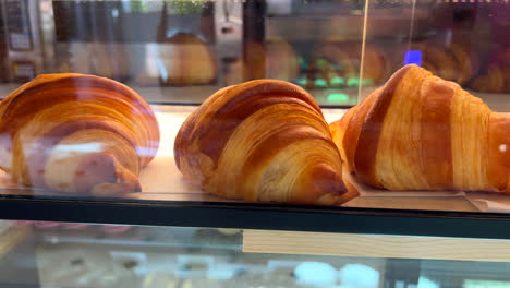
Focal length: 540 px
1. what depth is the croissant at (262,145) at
Estimated at 33.8 cm.
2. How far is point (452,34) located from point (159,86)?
It comes to 21.1 cm.
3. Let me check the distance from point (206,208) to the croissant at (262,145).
Estimated: 5.5 cm.
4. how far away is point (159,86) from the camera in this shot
It's about 39.6 cm away.
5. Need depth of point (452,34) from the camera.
It's roughly 37.1 cm from the lens.
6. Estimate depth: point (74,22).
Its depth is about 37.9 cm.
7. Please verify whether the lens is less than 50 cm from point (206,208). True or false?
true
